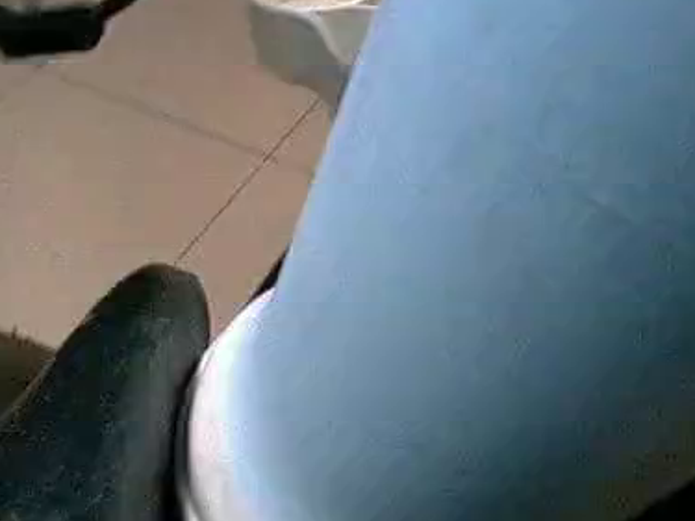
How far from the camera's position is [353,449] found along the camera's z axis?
0.066m

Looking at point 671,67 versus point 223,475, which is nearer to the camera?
point 671,67

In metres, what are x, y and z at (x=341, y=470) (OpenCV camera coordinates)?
(0.000, 0.019, 0.068)

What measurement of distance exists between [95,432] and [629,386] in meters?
0.048

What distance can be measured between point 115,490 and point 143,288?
31mm

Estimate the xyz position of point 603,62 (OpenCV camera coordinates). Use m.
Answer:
(0.014, -0.011, 0.041)

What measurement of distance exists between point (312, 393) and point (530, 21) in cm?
3.9

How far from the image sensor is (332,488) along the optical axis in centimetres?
7.0

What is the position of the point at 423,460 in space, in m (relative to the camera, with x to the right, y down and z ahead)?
(0.006, 0.017, 0.063)

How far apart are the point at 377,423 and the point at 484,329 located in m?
0.015

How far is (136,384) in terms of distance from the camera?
7.8 cm

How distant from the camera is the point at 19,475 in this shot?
0.064 m

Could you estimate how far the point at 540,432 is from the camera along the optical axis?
0.057 m

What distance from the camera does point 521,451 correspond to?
59 mm

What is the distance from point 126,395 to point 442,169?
0.044 m

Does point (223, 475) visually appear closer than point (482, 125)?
No

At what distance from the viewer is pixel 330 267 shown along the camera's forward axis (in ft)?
0.208

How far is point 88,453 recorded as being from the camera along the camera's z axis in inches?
2.68

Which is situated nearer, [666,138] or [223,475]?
[666,138]

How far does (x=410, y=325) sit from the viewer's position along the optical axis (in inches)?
2.24
